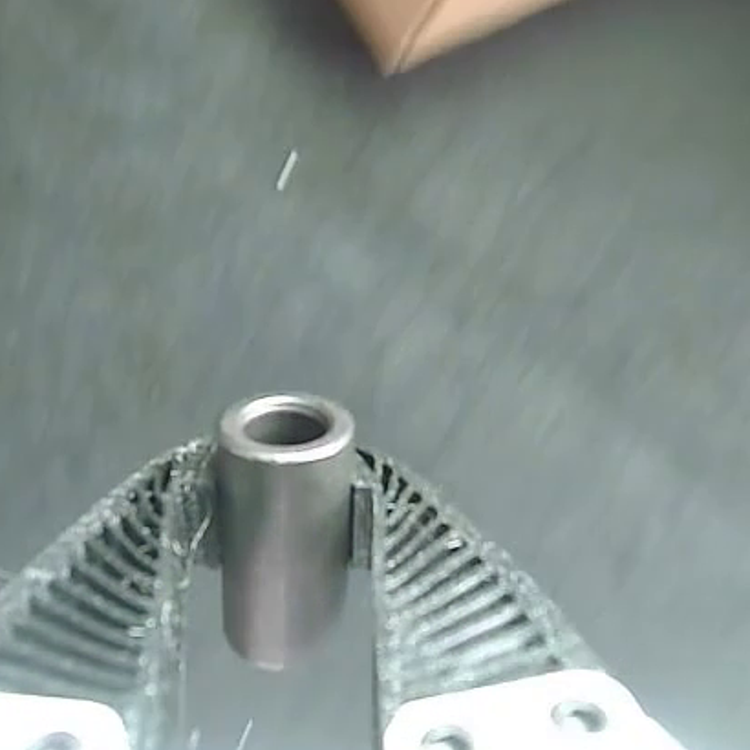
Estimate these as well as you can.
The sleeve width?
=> 20 millimetres.
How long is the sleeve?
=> 42 millimetres.
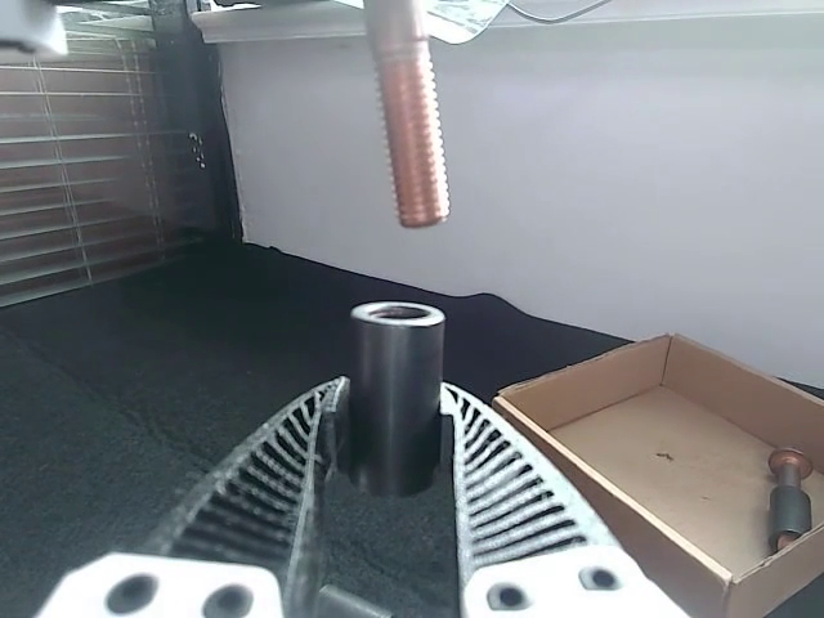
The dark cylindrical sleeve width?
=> 19 millimetres.
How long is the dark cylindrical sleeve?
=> 41 millimetres.
